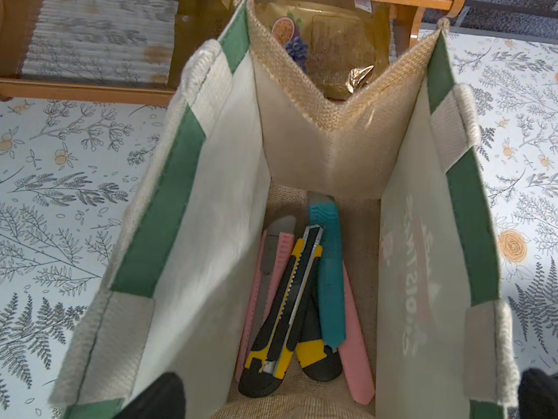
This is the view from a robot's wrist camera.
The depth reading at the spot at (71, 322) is 0.38 meters.
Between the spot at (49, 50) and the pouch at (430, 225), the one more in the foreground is the pouch at (430, 225).
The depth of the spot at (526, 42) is 0.50 meters.
